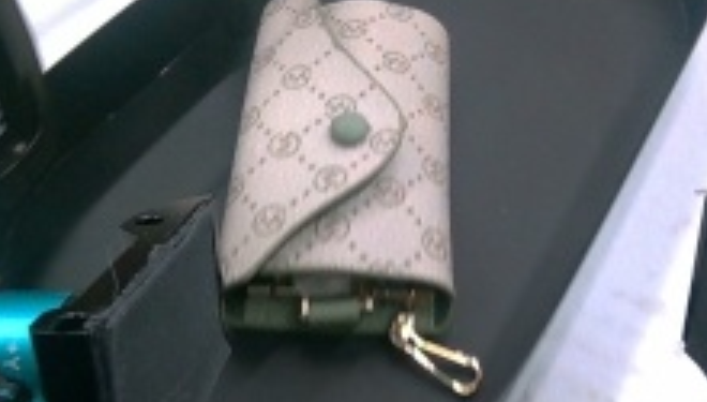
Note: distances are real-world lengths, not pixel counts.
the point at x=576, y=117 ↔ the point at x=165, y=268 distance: 18.1 centimeters
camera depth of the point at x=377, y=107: 18.7 centimeters
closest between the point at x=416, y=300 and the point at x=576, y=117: The point at x=416, y=300
